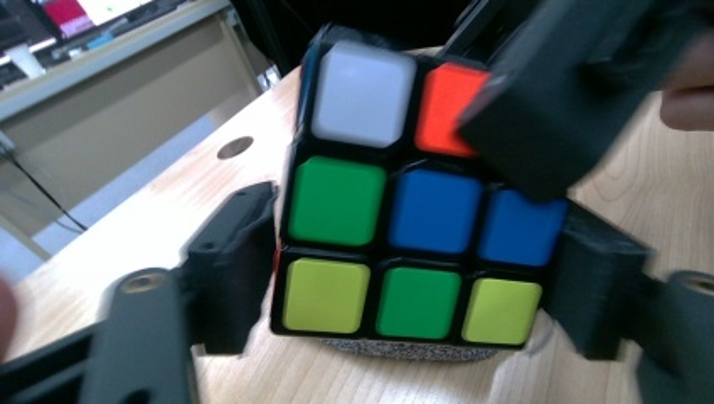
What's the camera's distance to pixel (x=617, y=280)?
0.066 m
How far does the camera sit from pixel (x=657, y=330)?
0.062 m
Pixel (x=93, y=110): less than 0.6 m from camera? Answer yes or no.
no
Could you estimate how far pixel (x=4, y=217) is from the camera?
1.154 m
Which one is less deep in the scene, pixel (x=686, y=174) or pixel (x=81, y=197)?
pixel (x=686, y=174)
